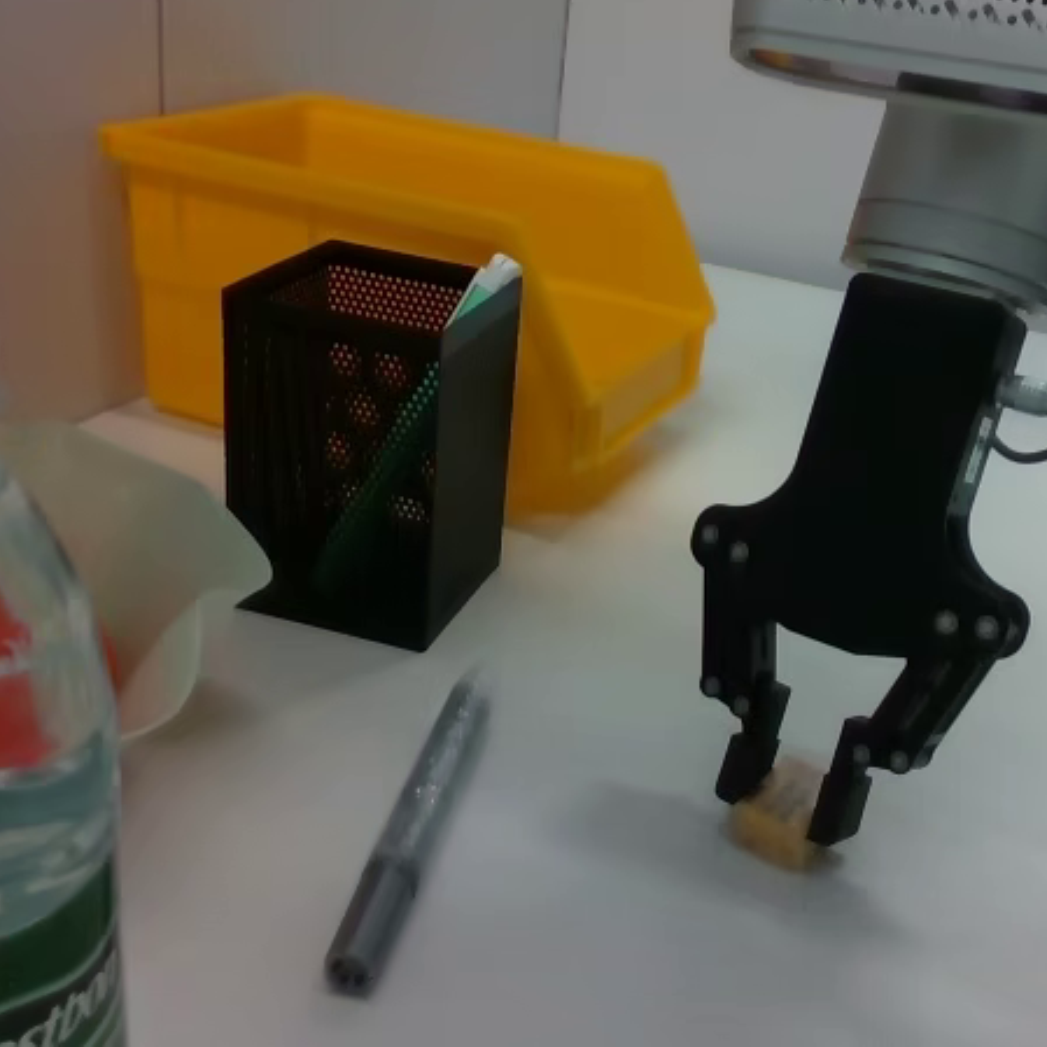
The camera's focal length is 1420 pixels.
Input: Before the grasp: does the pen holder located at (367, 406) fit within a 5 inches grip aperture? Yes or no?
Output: Yes
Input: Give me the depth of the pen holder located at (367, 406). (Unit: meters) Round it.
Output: Approximately 0.43 meters.
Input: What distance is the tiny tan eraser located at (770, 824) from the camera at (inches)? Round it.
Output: It's about 15 inches away.
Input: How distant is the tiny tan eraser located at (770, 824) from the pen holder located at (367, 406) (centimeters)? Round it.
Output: Best guess: 17 centimeters.
